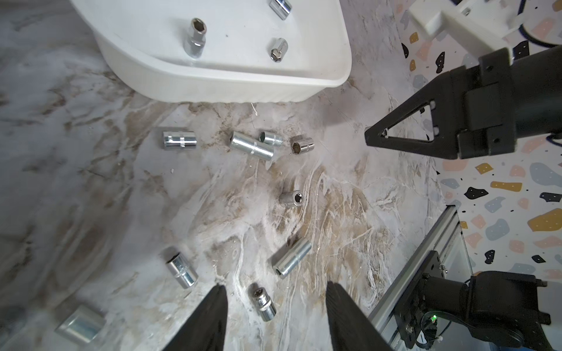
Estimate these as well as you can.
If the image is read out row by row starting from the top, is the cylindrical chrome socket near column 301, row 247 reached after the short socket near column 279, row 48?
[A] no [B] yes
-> [B]
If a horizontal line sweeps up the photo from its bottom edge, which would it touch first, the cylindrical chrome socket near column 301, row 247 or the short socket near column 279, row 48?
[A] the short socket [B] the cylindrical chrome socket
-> [B]
